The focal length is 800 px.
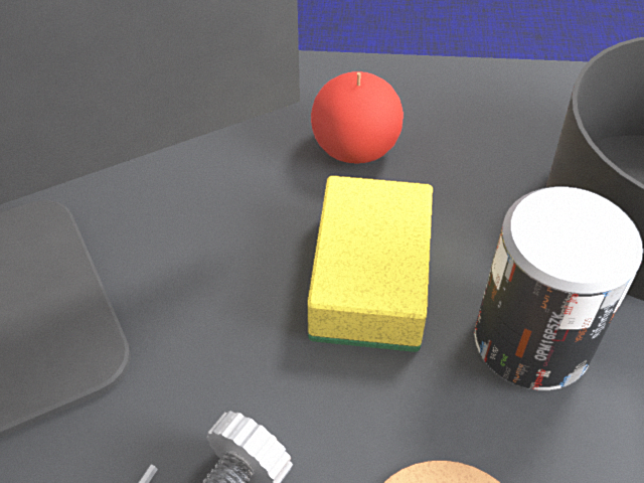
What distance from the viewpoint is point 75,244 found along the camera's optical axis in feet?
1.81

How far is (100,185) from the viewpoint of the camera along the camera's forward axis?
600 millimetres

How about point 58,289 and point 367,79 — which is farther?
point 367,79

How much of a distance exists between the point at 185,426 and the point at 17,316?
135mm

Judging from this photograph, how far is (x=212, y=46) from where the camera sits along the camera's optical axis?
445 mm

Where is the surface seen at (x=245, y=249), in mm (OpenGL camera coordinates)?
(-54, -5, -561)

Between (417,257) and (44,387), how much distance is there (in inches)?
9.50

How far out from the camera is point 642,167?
60.7 centimetres

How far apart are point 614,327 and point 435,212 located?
0.15 metres

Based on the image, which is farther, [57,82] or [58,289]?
[58,289]

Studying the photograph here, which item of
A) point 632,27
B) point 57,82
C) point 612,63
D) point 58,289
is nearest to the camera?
point 57,82

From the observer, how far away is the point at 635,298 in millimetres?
535

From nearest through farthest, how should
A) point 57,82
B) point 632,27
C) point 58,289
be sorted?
point 57,82 → point 58,289 → point 632,27

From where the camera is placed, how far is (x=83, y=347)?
1.636 feet

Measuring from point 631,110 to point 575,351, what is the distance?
24.3cm

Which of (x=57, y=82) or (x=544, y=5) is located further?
(x=544, y=5)

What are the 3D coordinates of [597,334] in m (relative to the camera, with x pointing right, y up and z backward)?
(0.154, -0.052, -0.448)

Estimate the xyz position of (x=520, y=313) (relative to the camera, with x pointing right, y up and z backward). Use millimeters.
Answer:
(109, -40, -439)

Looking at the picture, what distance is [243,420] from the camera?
0.43 metres

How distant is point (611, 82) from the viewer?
1.900ft

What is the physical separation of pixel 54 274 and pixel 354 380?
0.21 metres

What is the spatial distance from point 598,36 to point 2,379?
1.80 m

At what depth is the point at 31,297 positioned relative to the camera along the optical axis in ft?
1.72
